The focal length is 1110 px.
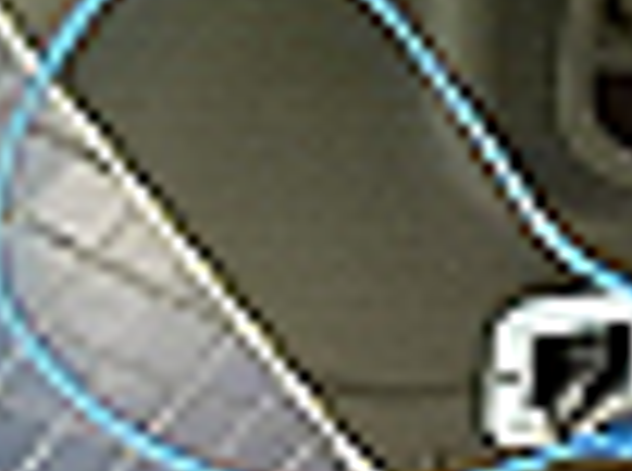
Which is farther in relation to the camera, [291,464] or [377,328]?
[291,464]

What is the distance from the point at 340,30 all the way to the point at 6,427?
496 mm

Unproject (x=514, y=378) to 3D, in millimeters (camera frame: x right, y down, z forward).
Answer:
(67, 48, 375)

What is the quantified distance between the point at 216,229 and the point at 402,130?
6.0 centimetres

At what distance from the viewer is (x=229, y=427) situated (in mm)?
788

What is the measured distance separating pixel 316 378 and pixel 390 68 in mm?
101

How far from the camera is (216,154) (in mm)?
318

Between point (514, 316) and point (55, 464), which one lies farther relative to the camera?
point (55, 464)

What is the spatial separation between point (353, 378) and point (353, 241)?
47mm

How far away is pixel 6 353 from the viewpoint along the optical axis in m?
0.711

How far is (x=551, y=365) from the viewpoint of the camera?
14.82 inches

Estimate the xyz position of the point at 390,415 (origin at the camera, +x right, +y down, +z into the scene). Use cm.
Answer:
(2.5, 5.8, 36.9)

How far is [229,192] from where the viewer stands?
12.76 inches

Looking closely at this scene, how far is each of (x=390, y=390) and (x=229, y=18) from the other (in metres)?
0.133

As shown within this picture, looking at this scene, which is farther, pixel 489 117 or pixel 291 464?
pixel 291 464

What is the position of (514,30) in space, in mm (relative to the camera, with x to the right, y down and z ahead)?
(57, -59, 315)

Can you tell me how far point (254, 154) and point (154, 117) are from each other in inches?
1.16

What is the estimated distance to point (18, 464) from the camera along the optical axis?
754 mm

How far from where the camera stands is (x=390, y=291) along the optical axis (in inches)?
13.85

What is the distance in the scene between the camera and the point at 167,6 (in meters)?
0.298

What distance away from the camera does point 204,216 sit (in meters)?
0.325
